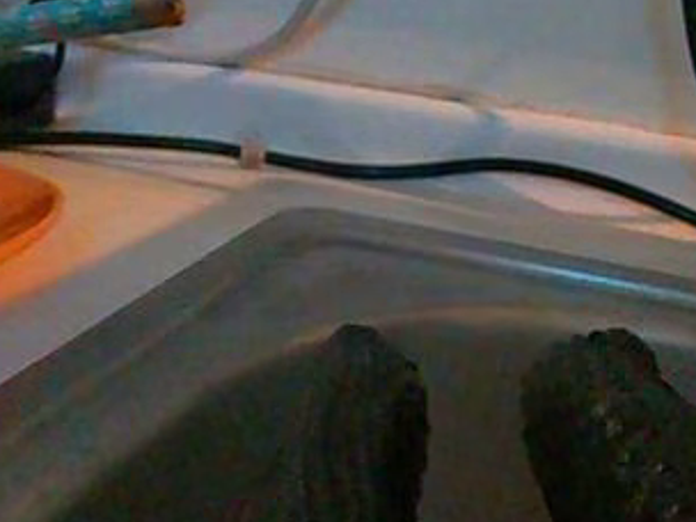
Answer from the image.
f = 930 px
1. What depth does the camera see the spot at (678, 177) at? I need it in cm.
Close to 35 cm.
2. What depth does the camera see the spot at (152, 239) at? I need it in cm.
Close to 31 cm.
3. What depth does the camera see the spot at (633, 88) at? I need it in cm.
Close to 35 cm.
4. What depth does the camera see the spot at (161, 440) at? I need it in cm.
Close to 22 cm.
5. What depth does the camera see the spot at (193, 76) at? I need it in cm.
Close to 41 cm.
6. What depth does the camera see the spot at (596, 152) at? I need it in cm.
Close to 36 cm.
